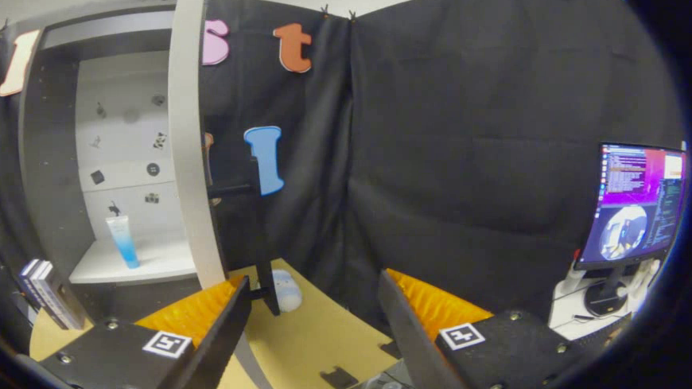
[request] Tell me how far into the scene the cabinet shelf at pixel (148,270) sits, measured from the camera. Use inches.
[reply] ~17.1 in
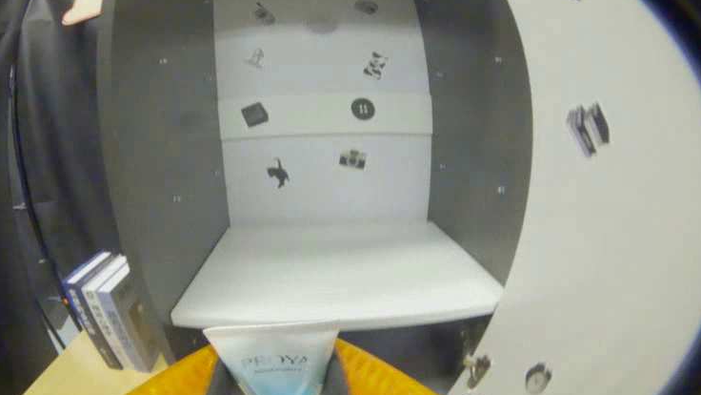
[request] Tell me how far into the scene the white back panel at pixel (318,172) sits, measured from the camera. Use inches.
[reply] ~21.2 in
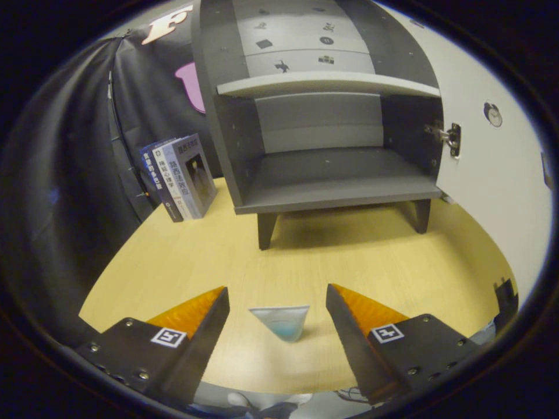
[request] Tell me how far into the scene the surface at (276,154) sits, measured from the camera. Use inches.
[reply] ~20.4 in
